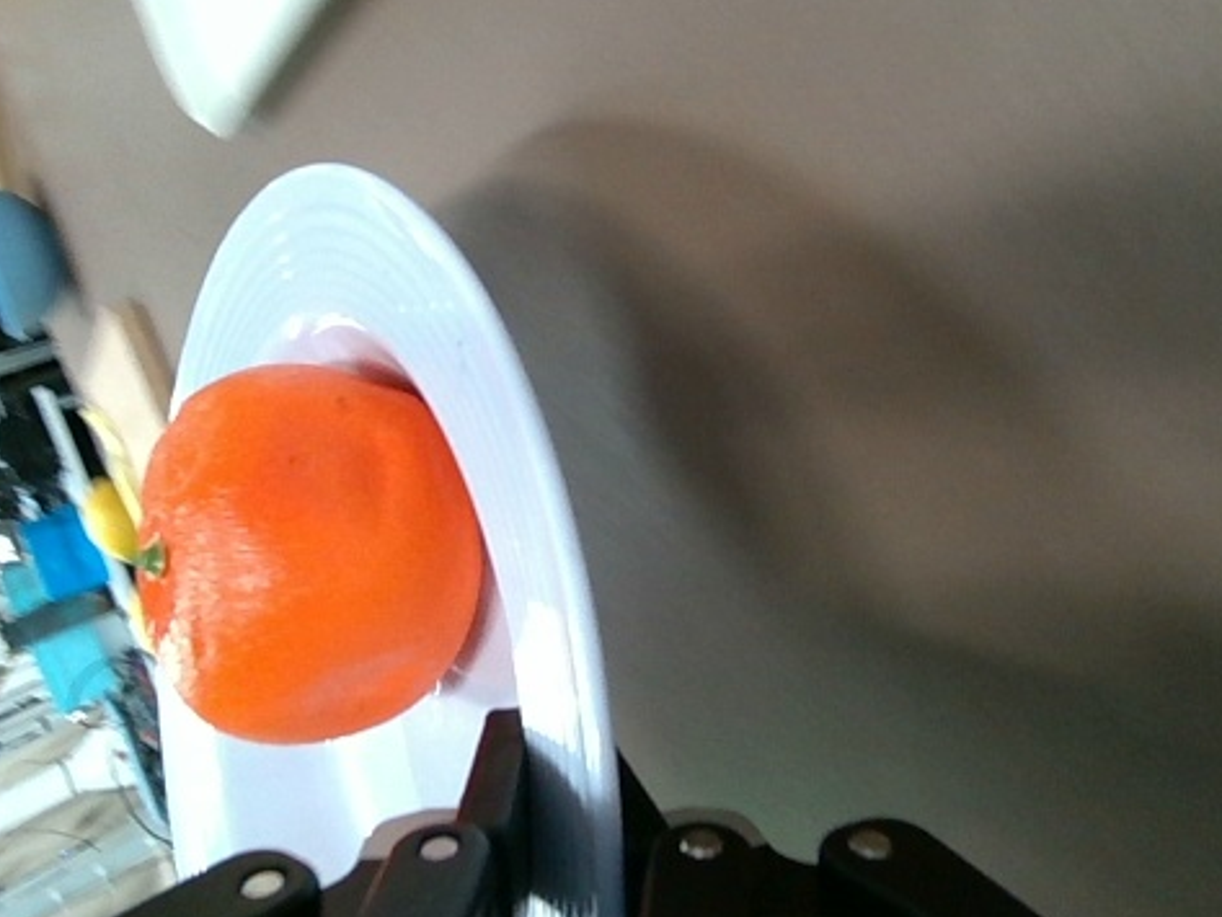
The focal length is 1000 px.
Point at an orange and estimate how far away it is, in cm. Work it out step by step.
Position in the image: (313, 538)
Opposite edges: (310, 365), (310, 740)
Size in pixels = 740 − 365 = 375 px
True size ≈ 6.5 cm
Depth = focal length × true size / size in pixels = 1000 × 6.5 / 375 = 17.3 cm
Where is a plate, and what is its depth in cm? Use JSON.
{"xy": [337, 272], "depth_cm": 17.2}
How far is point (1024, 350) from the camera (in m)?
0.14
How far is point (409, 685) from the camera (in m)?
0.18
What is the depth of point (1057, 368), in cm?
13.4
